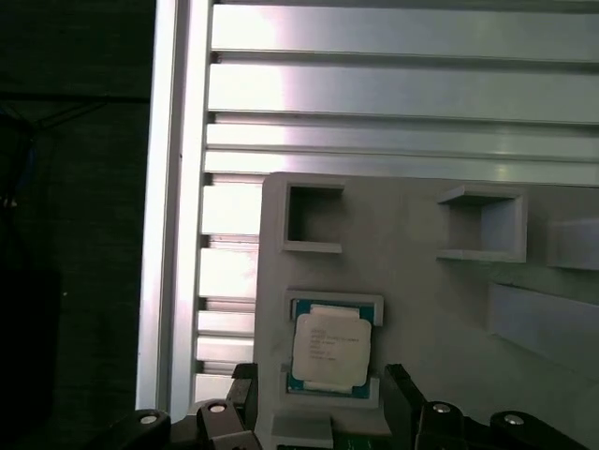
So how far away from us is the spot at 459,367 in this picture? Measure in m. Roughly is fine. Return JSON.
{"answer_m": 0.22}
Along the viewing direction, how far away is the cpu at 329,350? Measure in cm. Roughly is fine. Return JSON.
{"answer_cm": 21}
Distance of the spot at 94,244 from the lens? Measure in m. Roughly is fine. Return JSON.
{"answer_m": 1.09}
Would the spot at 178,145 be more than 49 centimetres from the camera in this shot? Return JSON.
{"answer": false}
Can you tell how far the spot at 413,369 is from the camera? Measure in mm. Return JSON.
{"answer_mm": 225}
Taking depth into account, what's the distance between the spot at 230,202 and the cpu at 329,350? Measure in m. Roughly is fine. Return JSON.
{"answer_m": 0.11}
